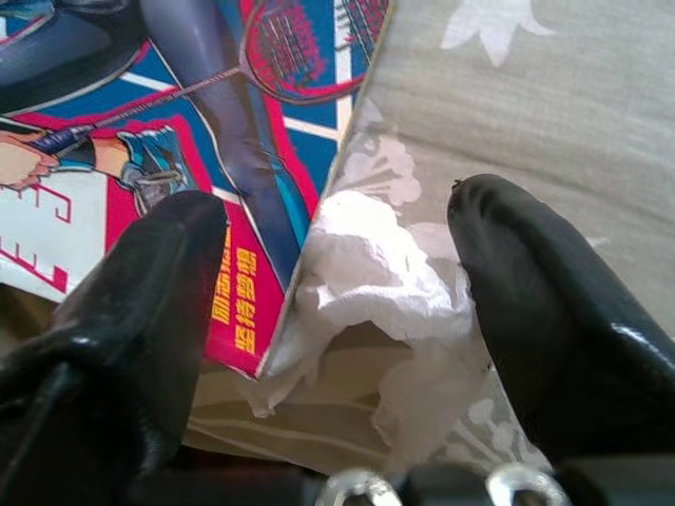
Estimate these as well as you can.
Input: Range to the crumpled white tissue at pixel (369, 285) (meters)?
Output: 0.10 meters, roughly.
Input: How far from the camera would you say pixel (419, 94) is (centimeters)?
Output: Looks like 12 centimeters.
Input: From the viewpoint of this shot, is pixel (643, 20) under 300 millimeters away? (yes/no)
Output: Yes
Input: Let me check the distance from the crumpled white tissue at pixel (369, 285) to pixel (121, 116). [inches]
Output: It's about 3 inches.
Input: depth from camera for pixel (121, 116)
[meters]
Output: Close to 0.12 meters.
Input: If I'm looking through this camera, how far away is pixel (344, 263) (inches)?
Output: Approximately 4 inches.
